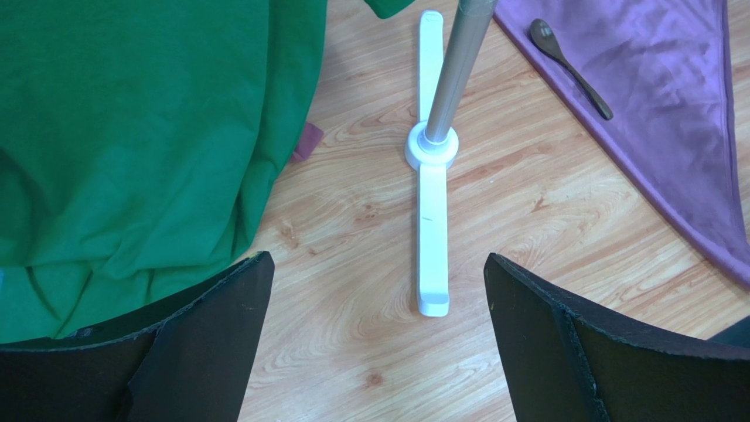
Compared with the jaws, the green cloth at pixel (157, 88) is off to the left.
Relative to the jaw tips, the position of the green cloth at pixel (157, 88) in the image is higher.
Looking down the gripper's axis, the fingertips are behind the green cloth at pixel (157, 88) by 16.2 centimetres.
